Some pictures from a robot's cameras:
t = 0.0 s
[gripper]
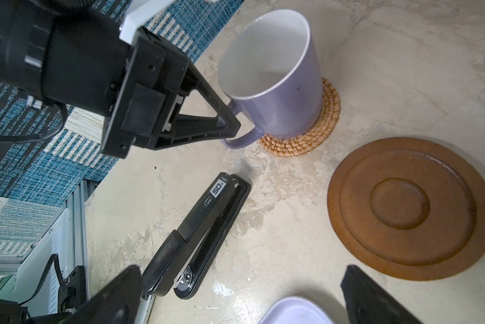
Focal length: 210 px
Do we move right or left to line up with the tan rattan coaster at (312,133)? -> Right
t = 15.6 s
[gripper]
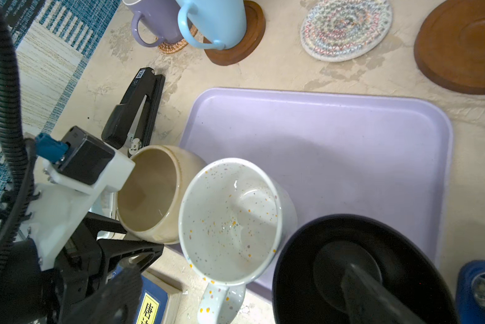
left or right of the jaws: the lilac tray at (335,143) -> Right
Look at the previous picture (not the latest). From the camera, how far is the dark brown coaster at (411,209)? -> Approx. 0.170 meters
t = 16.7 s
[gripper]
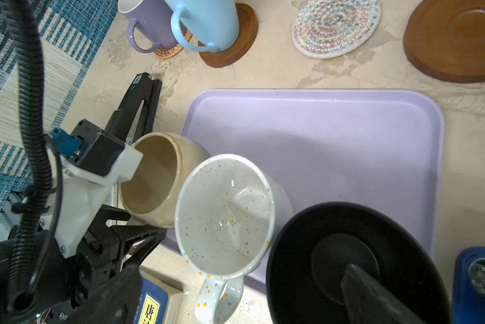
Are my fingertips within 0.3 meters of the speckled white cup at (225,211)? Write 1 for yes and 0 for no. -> 1
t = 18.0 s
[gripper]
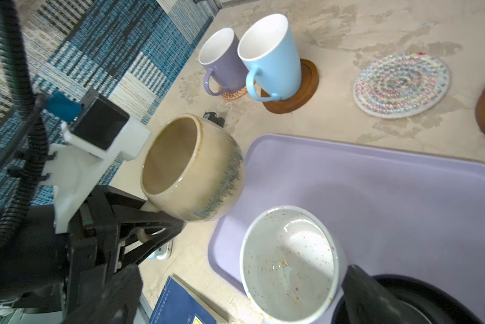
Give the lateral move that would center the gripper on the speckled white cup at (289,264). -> 0.061 meters to the right
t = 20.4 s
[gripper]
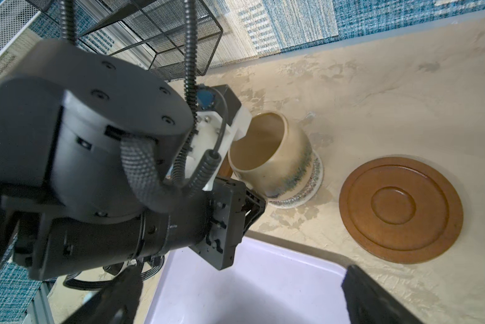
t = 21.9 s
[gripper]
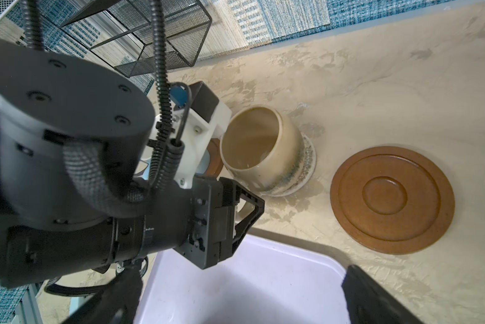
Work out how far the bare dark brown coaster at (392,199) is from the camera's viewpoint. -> Approx. 0.222 meters
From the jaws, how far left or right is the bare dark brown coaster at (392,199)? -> 0.162 meters to the right
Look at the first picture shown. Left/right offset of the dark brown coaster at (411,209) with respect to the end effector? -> 0.140 meters to the right
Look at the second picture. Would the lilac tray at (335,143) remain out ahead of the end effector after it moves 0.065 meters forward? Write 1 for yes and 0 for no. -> 1
